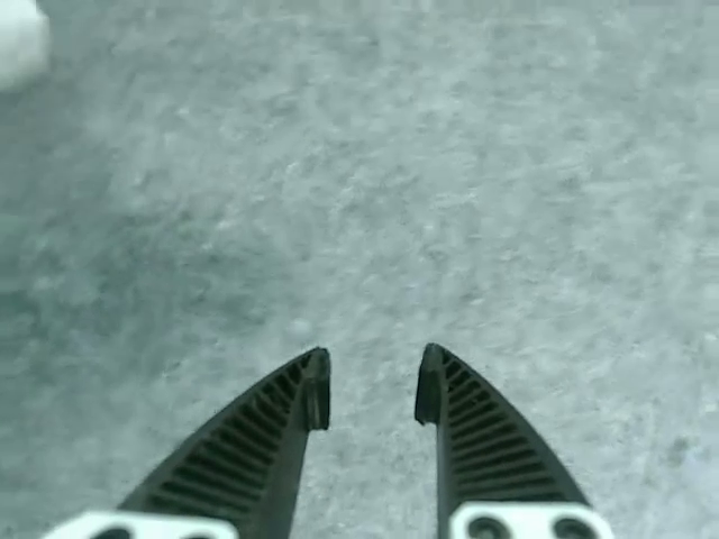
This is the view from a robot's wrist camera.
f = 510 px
Operator: Which lies at a shorter distance from the camera: the point at [594, 500] or the point at [526, 434]?
Robot: the point at [526, 434]
Operator: How long would a straight line from the point at [525, 111] to the point at [594, 500] be? Don't use digits.
Robot: fifteen centimetres
Operator: Can you tell if the point at [410, 257] is more than 9.9 centimetres away from the camera?
Robot: yes
Operator: Next, the distance between the point at [94, 64] and the point at [608, 240]. Don't use digits.
Robot: twenty centimetres
Operator: Straight-line distance, the point at [125, 209] to the point at [410, 257]? Don't use digits.
Robot: ten centimetres
Operator: I'd like the distance from the camera to the point at [608, 240]. Don't use digits.
Robot: nineteen centimetres
Operator: Distance of the point at [94, 64] from camera < 11 centimetres?
Robot: no
Operator: The point at [125, 209] — depth? Don't use digits.
Robot: eighteen centimetres
